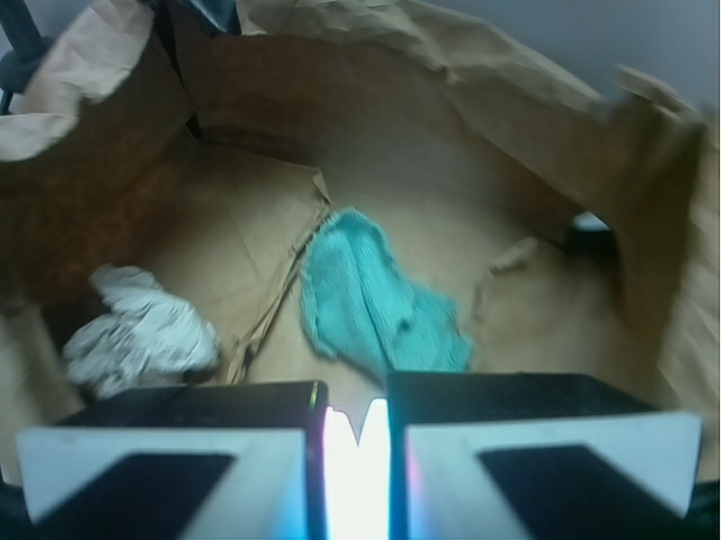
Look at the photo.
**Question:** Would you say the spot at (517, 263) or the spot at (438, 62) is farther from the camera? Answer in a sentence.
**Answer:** Of the spot at (517, 263) and the spot at (438, 62), the one farther from the camera is the spot at (517, 263).

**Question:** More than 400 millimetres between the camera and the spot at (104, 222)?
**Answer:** No

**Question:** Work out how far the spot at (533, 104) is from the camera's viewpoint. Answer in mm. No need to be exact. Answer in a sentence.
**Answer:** The spot at (533, 104) has a depth from the camera of 146 millimetres.

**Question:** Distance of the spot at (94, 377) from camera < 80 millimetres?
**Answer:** No

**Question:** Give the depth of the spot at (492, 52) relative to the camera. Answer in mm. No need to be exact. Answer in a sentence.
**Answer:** The z-distance from the camera to the spot at (492, 52) is 141 millimetres.

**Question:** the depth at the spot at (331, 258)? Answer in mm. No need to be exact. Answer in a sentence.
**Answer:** The distance from the camera to the spot at (331, 258) comes out to 191 millimetres.

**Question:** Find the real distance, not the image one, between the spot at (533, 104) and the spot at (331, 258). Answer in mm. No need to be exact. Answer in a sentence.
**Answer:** The spot at (533, 104) and the spot at (331, 258) are 112 millimetres apart.

